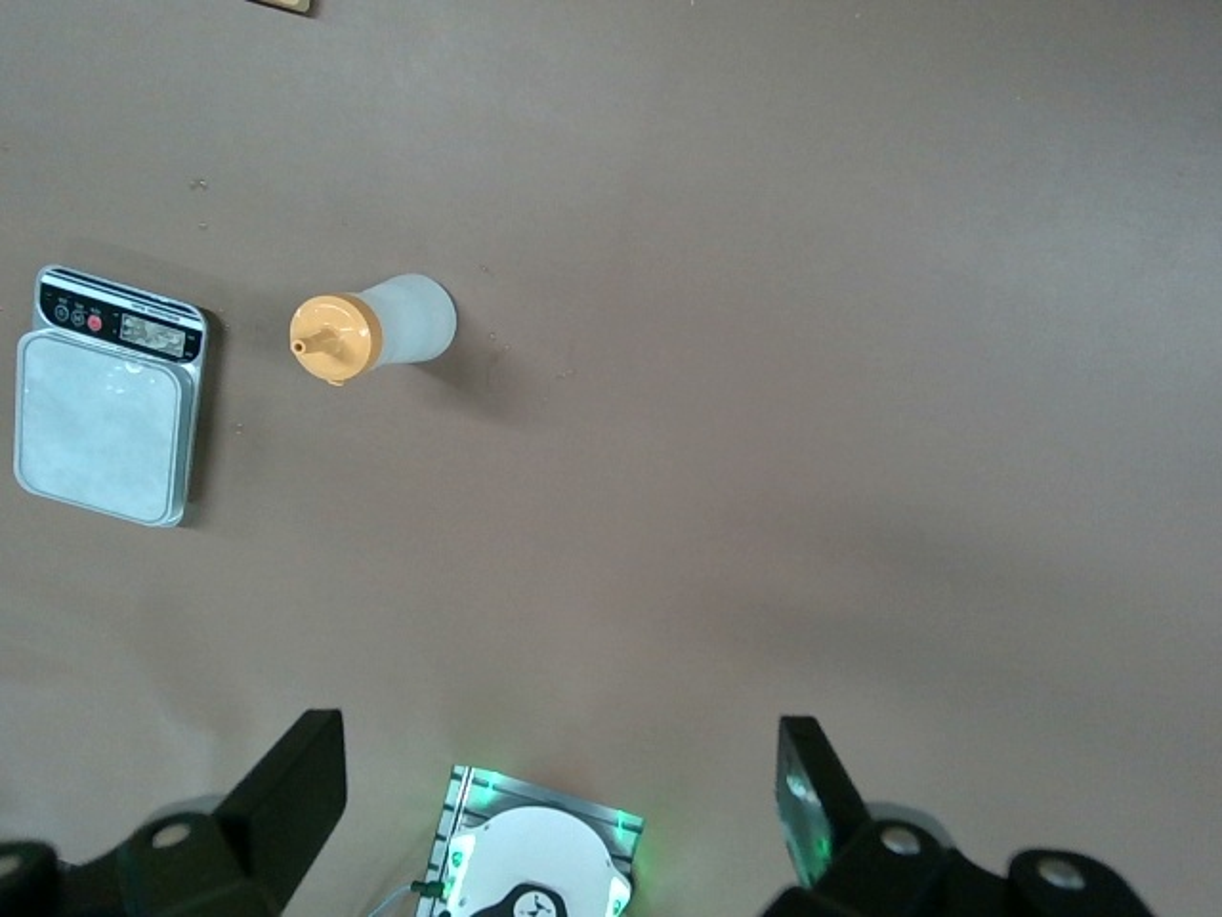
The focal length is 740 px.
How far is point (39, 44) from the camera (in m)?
0.58
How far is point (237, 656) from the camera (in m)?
0.71
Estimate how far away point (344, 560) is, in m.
0.68
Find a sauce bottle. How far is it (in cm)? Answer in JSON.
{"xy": [373, 327], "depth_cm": 45.5}
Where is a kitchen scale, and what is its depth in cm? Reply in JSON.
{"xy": [107, 394], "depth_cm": 61.2}
